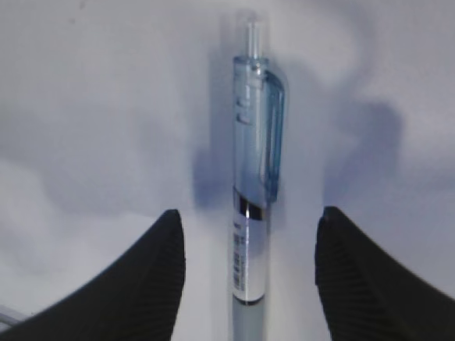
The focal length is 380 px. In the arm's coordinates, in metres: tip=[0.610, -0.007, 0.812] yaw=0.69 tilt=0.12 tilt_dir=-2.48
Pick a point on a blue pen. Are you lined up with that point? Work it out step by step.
Blue pen: at (259, 90)
Where the gripper would land: (248, 211)
Offset right in the image ~ 0.003 m
Offset up in the image ~ 0.039 m
Image right, in the arm's axes = (cos(yaw), sin(yaw)) = (cos(0.69), sin(0.69)) = (0.771, 0.637)
Image up, in the arm's axes = (-sin(yaw), cos(yaw)) = (-0.637, 0.771)
Move = offset right * image right + offset up * image up = 0.003 * (0.771, 0.637) + 0.039 * (-0.637, 0.771) = (-0.023, 0.032) m
Target = tip + move = (0.610, -0.007) + (-0.023, 0.032) = (0.587, 0.025) m
Length of the move = sqrt((-0.023)**2 + 0.032**2) = 0.039 m
Lined up (within 0.02 m)? 0.039 >= 0.02, so no
